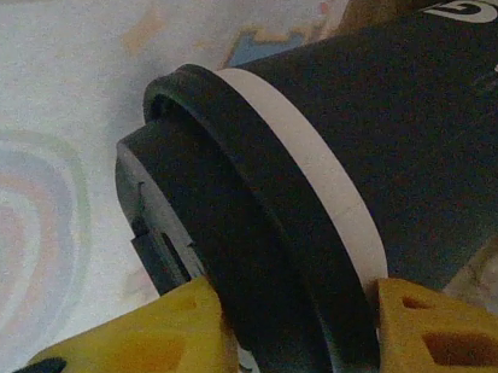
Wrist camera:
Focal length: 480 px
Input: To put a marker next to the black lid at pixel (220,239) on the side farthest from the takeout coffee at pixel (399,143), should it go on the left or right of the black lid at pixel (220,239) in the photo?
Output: Left.
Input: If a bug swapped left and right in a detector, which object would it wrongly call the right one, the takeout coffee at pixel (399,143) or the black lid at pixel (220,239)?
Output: The black lid.
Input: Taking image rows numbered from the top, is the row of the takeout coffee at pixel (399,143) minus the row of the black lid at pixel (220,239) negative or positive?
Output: Negative.
